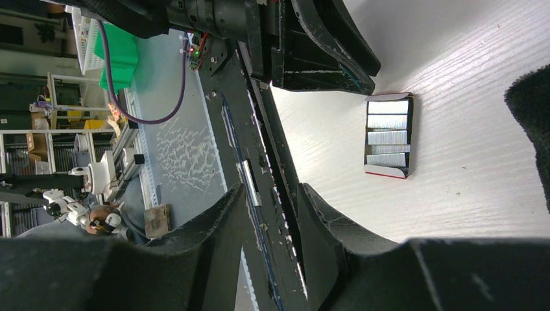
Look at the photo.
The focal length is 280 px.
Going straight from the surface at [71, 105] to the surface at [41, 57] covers 1049 millimeters.
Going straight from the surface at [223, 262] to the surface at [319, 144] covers 245 millimeters.
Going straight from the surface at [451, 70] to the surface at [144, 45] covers 731 millimeters.
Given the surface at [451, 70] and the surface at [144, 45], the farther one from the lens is the surface at [144, 45].
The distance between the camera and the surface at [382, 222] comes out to 265 millimeters.
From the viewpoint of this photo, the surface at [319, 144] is 314 millimeters away.
